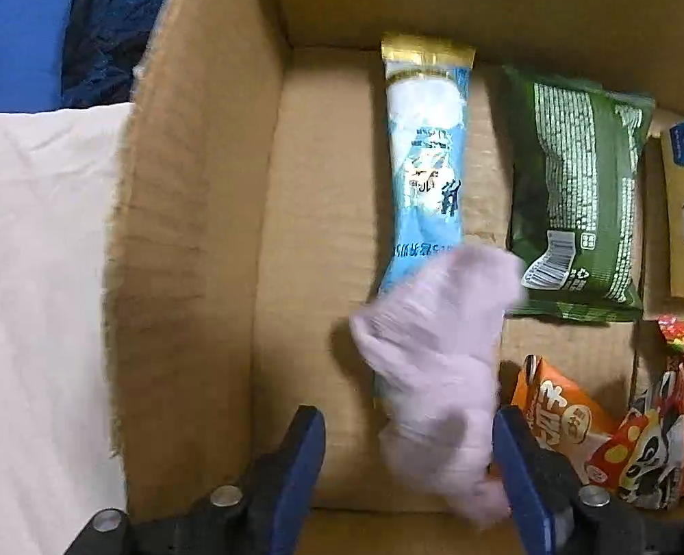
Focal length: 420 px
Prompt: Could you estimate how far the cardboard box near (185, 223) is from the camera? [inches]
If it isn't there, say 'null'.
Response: 4.7 in

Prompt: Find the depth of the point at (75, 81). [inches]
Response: 19.0 in

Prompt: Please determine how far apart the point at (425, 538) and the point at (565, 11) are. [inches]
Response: 9.2 in

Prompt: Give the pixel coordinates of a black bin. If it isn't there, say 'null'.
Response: null

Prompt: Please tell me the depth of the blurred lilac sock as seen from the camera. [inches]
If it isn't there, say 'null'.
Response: 5.7 in

